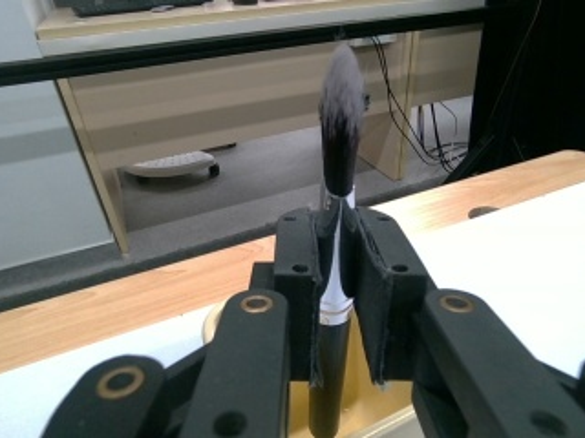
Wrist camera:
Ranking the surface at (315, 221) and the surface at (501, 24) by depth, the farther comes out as the surface at (501, 24).
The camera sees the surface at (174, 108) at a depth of 1.29 meters.
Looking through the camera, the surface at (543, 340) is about 0.28 meters away.
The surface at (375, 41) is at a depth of 1.41 meters.
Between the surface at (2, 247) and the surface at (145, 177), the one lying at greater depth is the surface at (145, 177).
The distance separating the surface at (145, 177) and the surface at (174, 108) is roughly 0.76 meters.
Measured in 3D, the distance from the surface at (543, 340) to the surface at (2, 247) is 1.50 meters.
